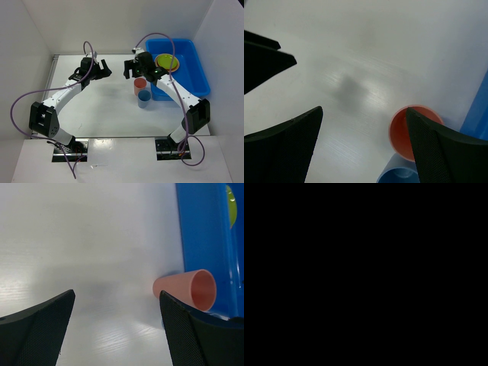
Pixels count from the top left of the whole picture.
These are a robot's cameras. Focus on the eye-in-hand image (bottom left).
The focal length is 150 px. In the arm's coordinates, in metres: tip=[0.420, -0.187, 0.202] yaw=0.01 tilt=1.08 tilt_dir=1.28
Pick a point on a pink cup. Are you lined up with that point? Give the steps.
Pink cup: pixel (187, 288)
Where the gripper would land if lowered vertically: (76, 292)
Gap right in the image ≈ 0.181 m
Gap up in the image ≈ 0.009 m
Image right, in the arm's axes = (cos(yaw), sin(yaw)) = (cos(0.01), sin(0.01)) = (1.000, 0.010)
Image up, in the arm's axes = (-sin(yaw), cos(yaw)) = (-0.010, 1.000)
Move = gap right · image right + gap up · image up = 0.181 · (1.000, 0.010) + 0.009 · (-0.010, 1.000) = (0.181, 0.011) m
Goal = tip + move = (0.420, -0.187) + (0.181, 0.011) = (0.601, -0.176) m
Length of the move = √(0.181² + 0.011²) = 0.181 m
Lined up (within 0.02 m)? 0.181 ≥ 0.02, so no
